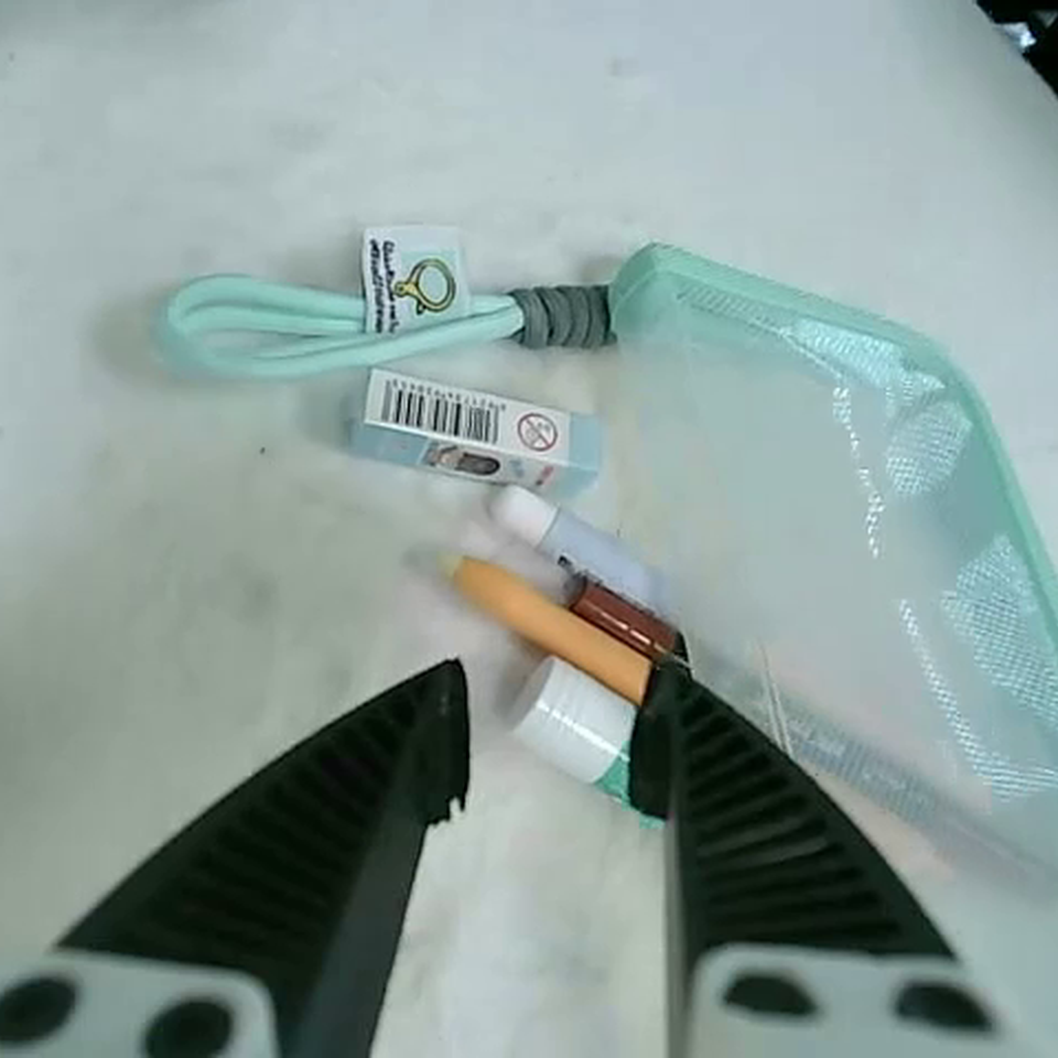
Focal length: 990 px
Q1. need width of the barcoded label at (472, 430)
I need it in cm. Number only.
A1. 2.0

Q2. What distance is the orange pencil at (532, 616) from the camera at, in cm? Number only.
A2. 21.8

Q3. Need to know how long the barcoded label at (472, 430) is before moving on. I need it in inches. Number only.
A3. 2.2

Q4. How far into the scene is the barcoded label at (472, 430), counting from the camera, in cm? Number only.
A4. 22.6

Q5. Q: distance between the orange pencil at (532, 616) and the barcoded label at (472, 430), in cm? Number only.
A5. 4.4

